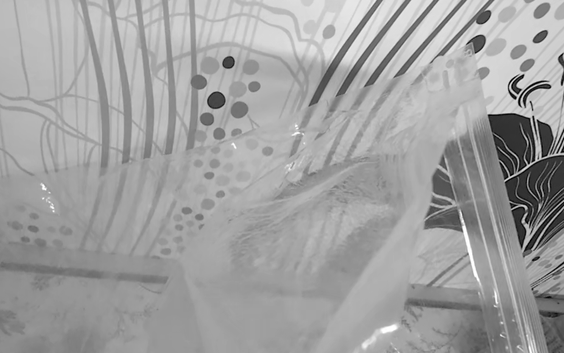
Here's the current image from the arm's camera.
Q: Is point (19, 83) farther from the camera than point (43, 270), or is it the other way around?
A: point (43, 270)
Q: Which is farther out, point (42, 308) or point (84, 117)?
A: point (42, 308)
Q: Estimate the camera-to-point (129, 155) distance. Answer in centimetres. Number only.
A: 36.0
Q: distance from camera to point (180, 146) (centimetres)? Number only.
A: 36.0
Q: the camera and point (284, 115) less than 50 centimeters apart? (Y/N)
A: Y
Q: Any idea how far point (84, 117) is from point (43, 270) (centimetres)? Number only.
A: 18.5
